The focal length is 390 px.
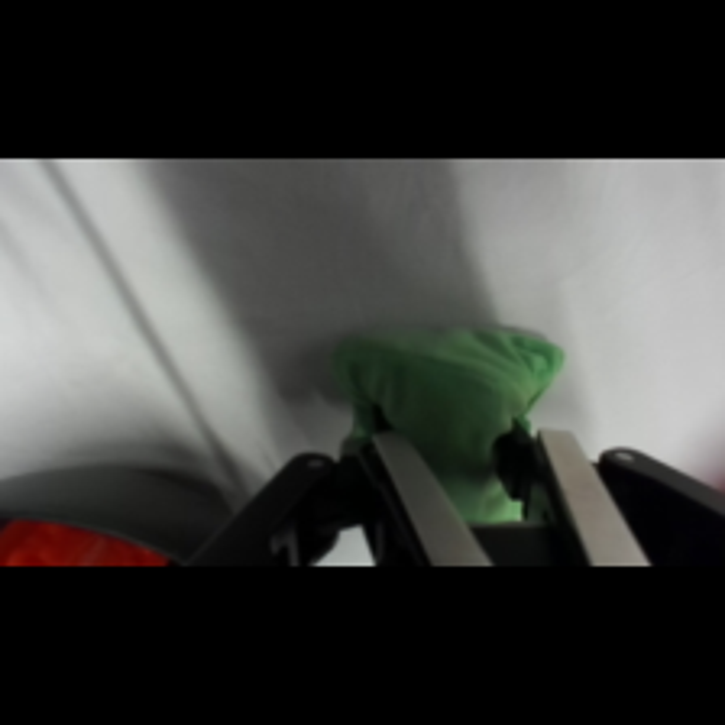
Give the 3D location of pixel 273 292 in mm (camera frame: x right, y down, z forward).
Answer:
(-35, -29, 151)

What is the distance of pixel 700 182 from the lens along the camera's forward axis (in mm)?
147

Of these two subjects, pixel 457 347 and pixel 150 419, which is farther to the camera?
pixel 150 419

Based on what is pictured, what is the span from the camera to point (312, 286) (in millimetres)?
151

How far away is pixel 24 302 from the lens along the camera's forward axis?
0.15m

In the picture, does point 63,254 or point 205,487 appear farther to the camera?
point 205,487

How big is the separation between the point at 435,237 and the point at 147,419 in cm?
13.7

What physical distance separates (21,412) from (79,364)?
3.4 cm

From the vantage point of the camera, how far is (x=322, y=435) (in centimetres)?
16.7

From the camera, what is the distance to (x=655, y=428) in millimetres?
172

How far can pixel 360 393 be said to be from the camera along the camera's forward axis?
0.14m

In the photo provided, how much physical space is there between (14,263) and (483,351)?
17.5 centimetres

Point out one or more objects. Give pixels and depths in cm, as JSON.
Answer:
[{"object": "green triangle", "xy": [445, 380], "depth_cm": 12.8}]

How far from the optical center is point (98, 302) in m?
0.15

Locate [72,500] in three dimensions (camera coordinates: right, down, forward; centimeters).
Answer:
(-9.0, 4.1, 12.1)

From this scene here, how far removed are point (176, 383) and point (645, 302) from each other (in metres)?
0.19

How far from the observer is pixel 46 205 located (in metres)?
0.14
